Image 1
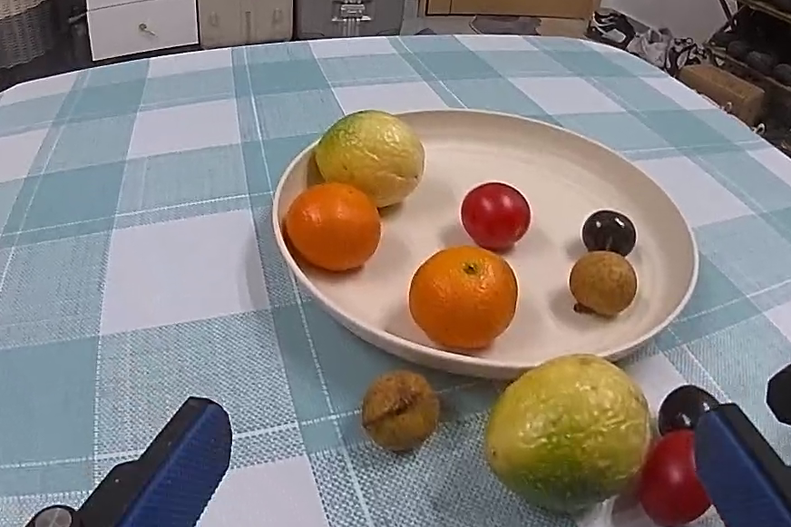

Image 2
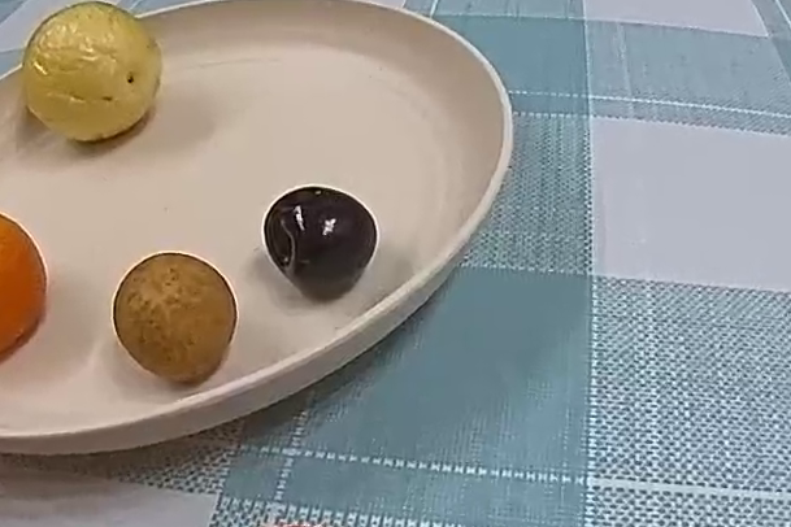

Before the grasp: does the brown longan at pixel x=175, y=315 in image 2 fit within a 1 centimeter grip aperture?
No.
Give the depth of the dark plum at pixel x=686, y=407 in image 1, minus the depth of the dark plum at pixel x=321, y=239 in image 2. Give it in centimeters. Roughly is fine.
3 centimeters.
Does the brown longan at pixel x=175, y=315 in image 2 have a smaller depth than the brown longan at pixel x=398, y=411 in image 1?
Yes.
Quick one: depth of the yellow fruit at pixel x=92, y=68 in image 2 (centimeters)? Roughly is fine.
21 centimeters.
